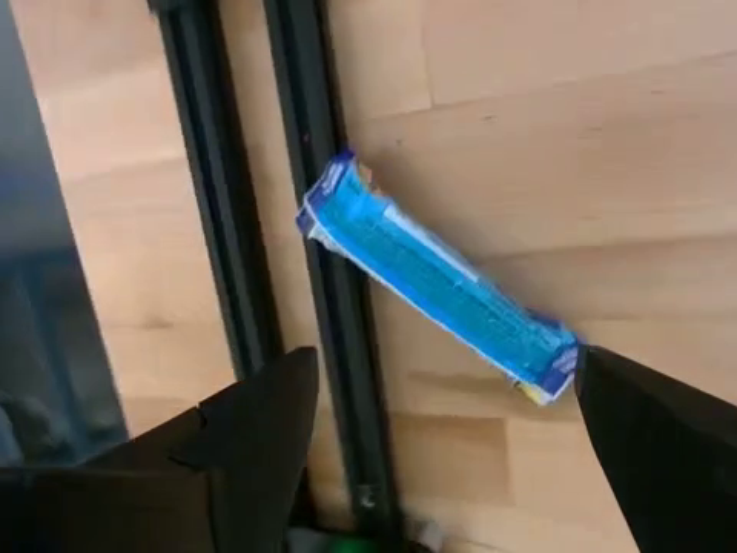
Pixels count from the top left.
depth of the point at x=297, y=275
Round it.
Answer:
25 centimetres.
Say the depth of the point at x=679, y=49. Round it.
Answer:
17 centimetres.
Tell me the distance from the camera to the point at x=186, y=68. Round it.
Answer:
22 centimetres.
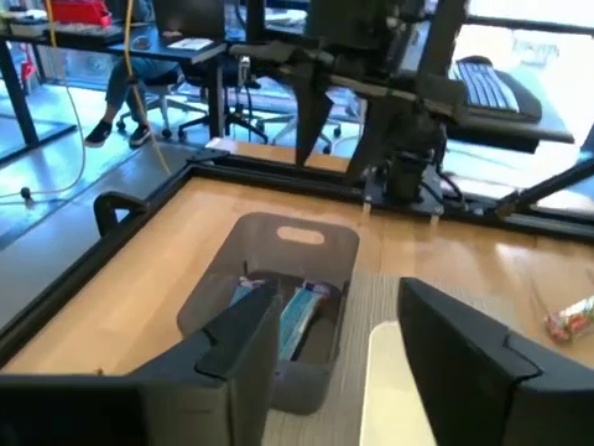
depth of the point at x=447, y=405
Round it.
Answer:
8 centimetres.
Say the depth of the point at x=312, y=349. Round it.
Answer:
41 centimetres.
Tell me the distance from the camera to the point at x=191, y=305. Round it.
Answer:
34 centimetres.
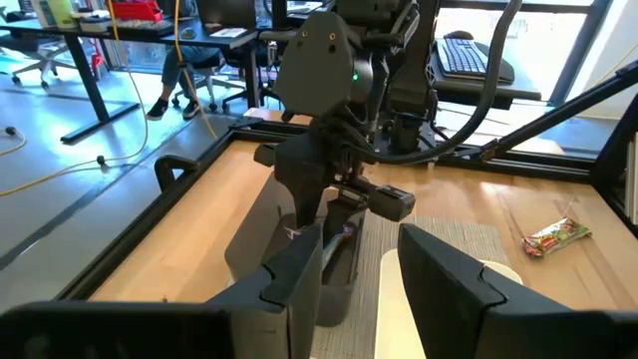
depth of the point at x=229, y=310
Round it.
Answer:
3 centimetres.
Say the depth of the point at x=183, y=221. Round it.
Answer:
49 centimetres.
Tell me the distance from the camera to the point at x=423, y=16. Round it.
Answer:
50 centimetres.
